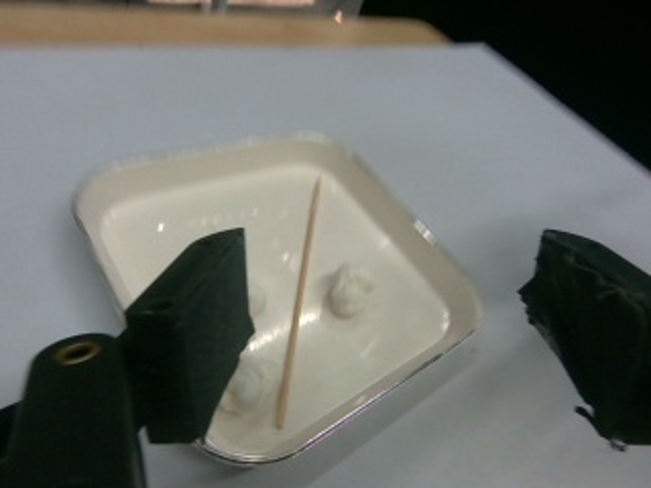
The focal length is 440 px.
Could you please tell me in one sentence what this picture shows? A shallow cream-coloured tray with a thin wooden stick and some small white lumps in it sits on a white surface, with the dark jaws of a gripper on either side.
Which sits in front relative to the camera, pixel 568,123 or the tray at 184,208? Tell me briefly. The tray at 184,208, I think.
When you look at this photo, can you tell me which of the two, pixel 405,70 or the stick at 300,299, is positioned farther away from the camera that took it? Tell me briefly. Pixel 405,70.
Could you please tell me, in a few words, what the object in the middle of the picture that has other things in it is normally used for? Holding or carrying small items
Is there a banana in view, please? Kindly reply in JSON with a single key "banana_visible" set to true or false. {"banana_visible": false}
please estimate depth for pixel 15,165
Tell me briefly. Estimated at 217mm.
